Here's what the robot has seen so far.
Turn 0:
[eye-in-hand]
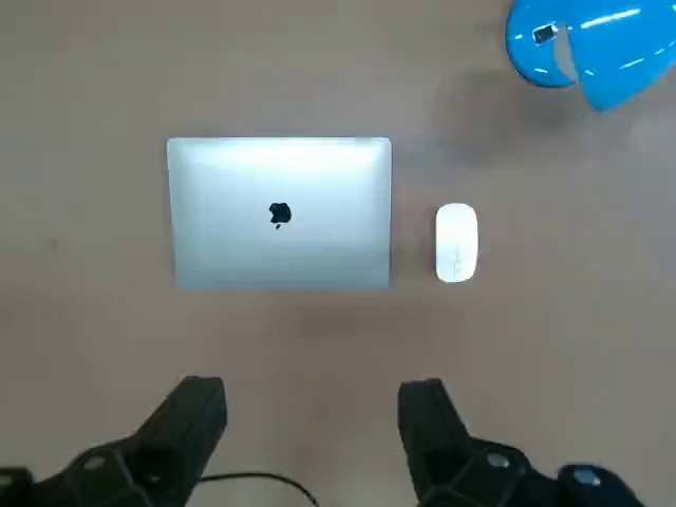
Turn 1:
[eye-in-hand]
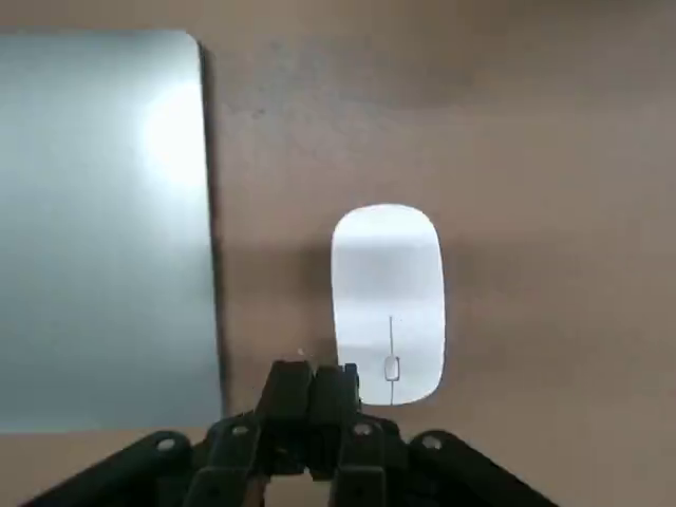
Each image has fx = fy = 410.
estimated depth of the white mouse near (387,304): 8.4 in.
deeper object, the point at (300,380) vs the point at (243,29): The point at (243,29).
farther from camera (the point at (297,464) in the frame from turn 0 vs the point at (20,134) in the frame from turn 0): The point at (297,464) in the frame from turn 0.
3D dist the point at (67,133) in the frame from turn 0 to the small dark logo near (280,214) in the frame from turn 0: 12.2 in.
